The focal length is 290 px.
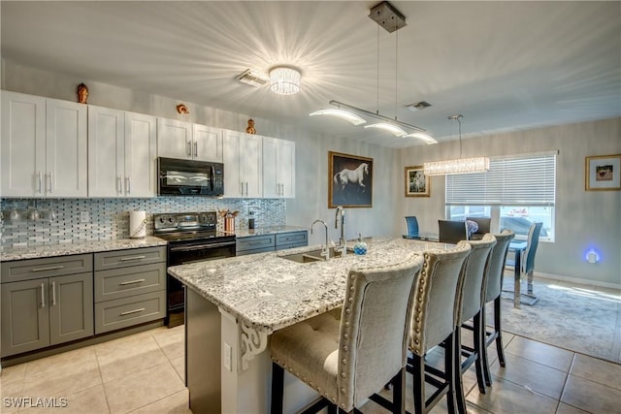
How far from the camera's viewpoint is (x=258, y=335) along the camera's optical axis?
3.93 ft

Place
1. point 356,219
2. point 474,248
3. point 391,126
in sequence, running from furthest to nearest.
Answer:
point 356,219 > point 391,126 > point 474,248

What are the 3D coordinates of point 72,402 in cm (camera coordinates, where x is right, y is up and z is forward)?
(-160, -132, 197)

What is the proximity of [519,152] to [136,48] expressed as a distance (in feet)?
19.1

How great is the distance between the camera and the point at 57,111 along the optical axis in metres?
2.60

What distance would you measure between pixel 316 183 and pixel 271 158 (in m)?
1.30

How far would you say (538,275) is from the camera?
5.02 m

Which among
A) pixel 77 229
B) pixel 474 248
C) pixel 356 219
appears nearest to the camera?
pixel 474 248

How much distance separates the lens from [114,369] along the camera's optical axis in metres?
2.34

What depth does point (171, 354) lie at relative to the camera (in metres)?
2.58

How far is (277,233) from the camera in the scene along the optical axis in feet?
12.9

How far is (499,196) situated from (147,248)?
18.8ft

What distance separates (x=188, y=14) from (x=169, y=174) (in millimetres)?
1753

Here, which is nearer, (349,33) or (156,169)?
(349,33)

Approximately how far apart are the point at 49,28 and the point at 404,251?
10.4ft

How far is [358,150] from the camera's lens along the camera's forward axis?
6.02 metres

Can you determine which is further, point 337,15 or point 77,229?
point 77,229

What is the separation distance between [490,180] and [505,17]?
4.23m

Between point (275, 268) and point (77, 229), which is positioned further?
point (77, 229)

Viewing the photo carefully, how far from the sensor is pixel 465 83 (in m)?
3.04

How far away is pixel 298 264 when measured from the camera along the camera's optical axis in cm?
202

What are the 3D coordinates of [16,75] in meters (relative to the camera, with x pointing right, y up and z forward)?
(-2.67, 1.20, 2.65)

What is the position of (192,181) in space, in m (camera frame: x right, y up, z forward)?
(-1.37, 0.29, 3.41)
